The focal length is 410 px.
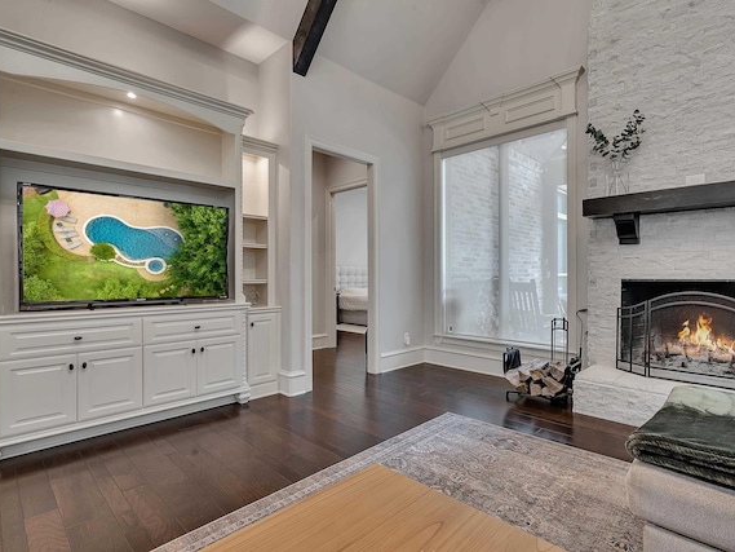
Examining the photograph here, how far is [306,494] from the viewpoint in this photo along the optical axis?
83.0 inches

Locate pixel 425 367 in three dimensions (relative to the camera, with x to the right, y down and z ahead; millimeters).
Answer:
(714, 1119, 4926)

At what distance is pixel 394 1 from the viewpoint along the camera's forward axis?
4.07 metres

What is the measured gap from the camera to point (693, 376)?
3004 millimetres

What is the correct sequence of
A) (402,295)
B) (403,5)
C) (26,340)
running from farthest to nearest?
(402,295), (403,5), (26,340)

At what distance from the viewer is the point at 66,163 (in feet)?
9.96

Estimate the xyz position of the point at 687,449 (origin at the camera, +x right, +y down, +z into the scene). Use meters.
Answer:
(1.11, 0.60, 1.37)

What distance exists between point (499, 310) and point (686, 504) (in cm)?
340

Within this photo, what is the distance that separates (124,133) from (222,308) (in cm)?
168

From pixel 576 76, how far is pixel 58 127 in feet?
14.6

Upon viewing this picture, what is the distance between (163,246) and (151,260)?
15cm

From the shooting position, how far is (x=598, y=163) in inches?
139

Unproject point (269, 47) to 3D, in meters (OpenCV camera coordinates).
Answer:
(-0.96, -2.26, 4.07)

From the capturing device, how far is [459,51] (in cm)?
486

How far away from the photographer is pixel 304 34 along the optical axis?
376 centimetres

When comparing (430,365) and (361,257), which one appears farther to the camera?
(361,257)

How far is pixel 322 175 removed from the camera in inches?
254

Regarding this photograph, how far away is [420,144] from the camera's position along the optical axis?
5.27 metres

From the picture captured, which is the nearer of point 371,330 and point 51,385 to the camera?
point 51,385

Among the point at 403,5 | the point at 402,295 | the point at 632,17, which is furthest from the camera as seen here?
the point at 402,295

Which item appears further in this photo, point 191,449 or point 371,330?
point 371,330

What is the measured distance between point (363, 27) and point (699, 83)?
301 cm

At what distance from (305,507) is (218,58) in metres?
4.24
